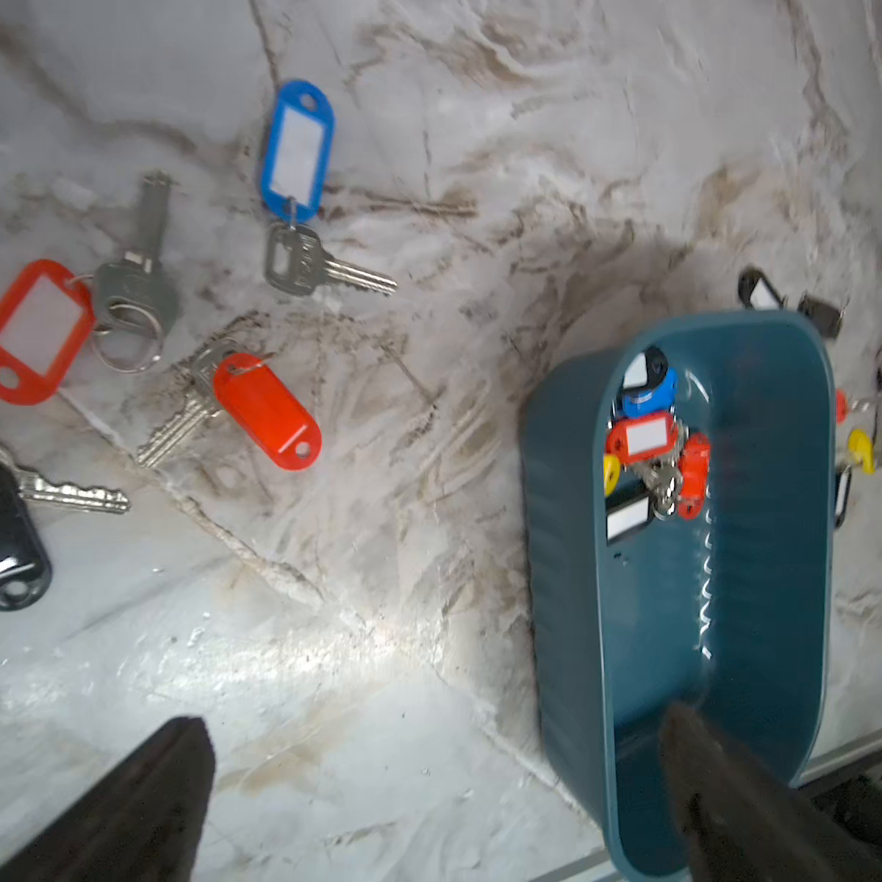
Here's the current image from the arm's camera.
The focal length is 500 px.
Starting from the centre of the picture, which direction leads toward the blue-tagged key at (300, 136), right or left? left
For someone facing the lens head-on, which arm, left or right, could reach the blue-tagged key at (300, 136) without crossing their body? right
